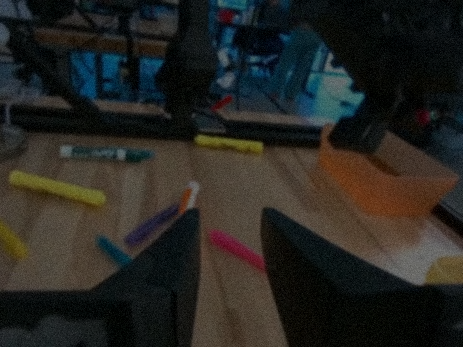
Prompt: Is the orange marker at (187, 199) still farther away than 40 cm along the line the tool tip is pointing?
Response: No

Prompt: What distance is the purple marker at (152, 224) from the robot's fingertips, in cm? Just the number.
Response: 25.2

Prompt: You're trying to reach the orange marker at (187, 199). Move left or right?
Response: left

